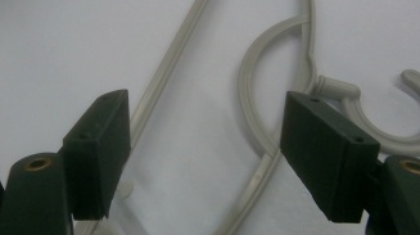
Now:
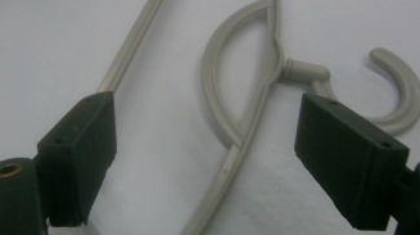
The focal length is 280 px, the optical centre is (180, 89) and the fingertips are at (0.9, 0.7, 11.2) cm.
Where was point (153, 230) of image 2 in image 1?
[190, 226]
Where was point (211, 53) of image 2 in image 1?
[247, 65]
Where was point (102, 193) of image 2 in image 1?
[144, 190]
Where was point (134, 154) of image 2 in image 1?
[173, 157]
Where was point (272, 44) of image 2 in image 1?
[306, 60]
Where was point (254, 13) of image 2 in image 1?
[289, 29]
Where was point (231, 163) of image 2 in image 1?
[263, 170]
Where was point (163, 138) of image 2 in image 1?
[200, 143]
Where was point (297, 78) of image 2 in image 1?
[328, 95]
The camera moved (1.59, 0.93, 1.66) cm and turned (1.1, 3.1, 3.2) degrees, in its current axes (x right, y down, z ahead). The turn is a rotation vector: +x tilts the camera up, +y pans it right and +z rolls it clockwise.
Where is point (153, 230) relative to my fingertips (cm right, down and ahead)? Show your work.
Match in image 1: (190, 226)
Lens distortion: small
With the camera's turn undone = (190, 226) rotated by (-1.1, -3.1, -3.2) degrees = (183, 232)
Parallax in x = 183 - 153 = 30 px
Pixels from centre = 183 - 180 = 3 px
Depth = (focal length * move right - pixels from centre * move ahead) / parallax = (280 * 1.59 - 3 * 1.66) / 30 = (445.2 - 4.98) / 30 = 440.22 / 30 = 14.7 cm
Right of the camera = (x - centre x) * depth / focal length = (153 - 180) * 14.7 / 280 = -1.4 cm
Down from the camera = (y - centre y) * depth / focal length = (230 - 89) * 14.7 / 280 = 7.4 cm
Offset = (right, down, depth) - fingertips = (-1.4, 7.4, 14.7) - (0.9, 0.7, 11.2) = (-2.3, 6.7, 3.5) cm
Between the fingers? no
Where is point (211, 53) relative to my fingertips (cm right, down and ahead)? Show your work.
Match in image 1: (247, 65)
Lens distortion: small
With the camera's turn undone = (247, 65) rotated by (-1.1, -3.1, -3.2) degrees = (230, 67)
Parallax in x = 230 - 211 = 19 px
Pixels from centre = 230 - 180 = 50 px
Depth = (focal length * move right - pixels from centre * move ahead) / parallax = (280 * 1.59 - 50 * 1.66) / 19 = (445.2 - 83) / 19 = 362.2 / 19 = 19.1 cm
Right of the camera = (x - centre x) * depth / focal length = (211 - 180) * 19.1 / 280 = 2.1 cm
Down from the camera = (y - centre y) * depth / focal length = (53 - 89) * 19.1 / 280 = -2.5 cm
Offset = (right, down, depth) - fingertips = (2.1, -2.5, 19.1) - (0.9, 0.7, 11.2) = (1.2, -3.2, 7.9) cm
Between the fingers? no
